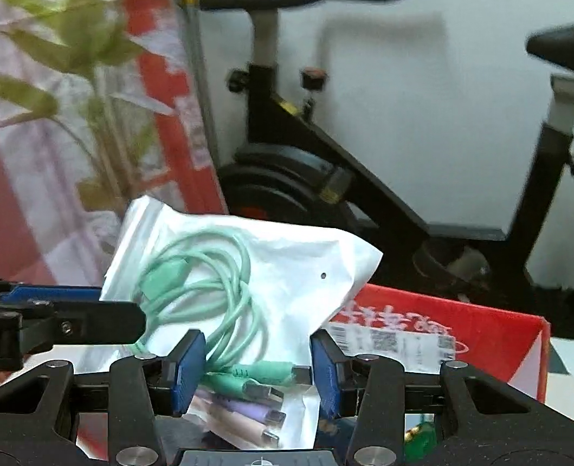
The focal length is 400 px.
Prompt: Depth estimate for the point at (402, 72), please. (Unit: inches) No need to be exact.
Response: About 36 inches

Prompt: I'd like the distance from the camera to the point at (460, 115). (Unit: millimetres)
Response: About 892 millimetres

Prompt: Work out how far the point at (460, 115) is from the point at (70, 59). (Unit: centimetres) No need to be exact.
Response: About 84 centimetres

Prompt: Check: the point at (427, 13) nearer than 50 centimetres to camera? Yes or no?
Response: No

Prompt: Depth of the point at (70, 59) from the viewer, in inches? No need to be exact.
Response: About 19 inches

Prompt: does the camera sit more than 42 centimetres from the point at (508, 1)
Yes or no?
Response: Yes

